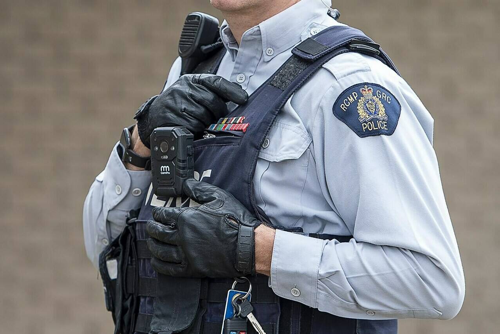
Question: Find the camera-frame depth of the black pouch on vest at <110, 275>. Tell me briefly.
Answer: Close to 1.79 m.

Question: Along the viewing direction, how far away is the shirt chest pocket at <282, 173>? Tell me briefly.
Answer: Around 1.53 m.

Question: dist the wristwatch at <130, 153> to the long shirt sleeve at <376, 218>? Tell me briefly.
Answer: 0.51 m

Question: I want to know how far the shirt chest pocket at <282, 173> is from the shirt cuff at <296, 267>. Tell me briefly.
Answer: Just about 0.15 m.

